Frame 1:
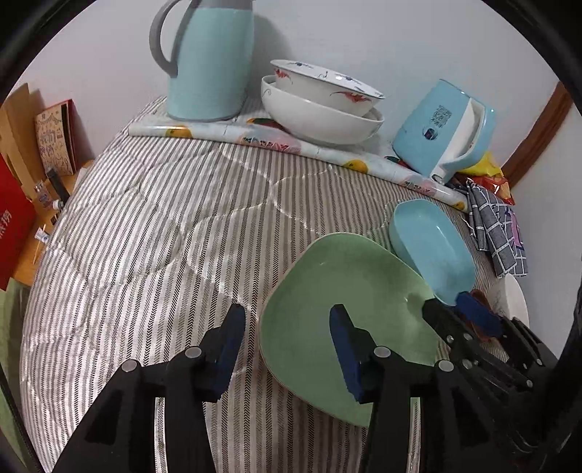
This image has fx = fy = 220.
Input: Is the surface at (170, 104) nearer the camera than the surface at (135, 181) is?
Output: no
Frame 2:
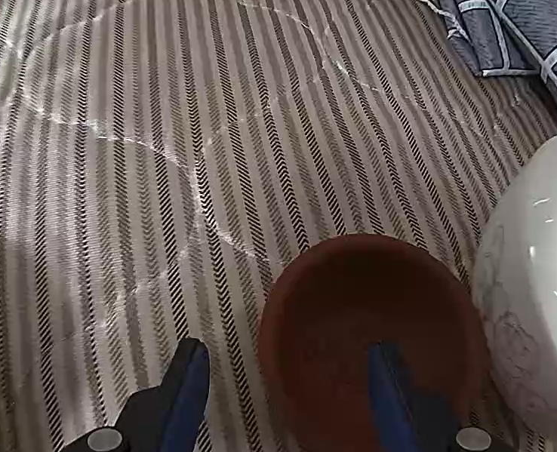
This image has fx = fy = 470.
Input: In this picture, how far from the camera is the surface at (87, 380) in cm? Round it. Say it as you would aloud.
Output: fourteen centimetres
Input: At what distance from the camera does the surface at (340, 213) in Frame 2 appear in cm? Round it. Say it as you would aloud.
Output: eighteen centimetres
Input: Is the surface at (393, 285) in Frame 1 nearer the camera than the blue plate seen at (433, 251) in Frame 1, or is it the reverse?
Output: the surface at (393, 285) in Frame 1
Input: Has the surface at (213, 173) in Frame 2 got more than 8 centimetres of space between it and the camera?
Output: yes
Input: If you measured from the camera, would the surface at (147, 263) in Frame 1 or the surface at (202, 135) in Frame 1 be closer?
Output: the surface at (147, 263) in Frame 1
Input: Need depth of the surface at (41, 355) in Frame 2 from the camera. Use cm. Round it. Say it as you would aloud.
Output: fourteen centimetres
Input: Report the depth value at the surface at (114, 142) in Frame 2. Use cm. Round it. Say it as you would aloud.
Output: eighteen centimetres
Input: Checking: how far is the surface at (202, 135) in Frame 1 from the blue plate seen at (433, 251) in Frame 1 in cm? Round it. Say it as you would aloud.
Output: thirty-four centimetres
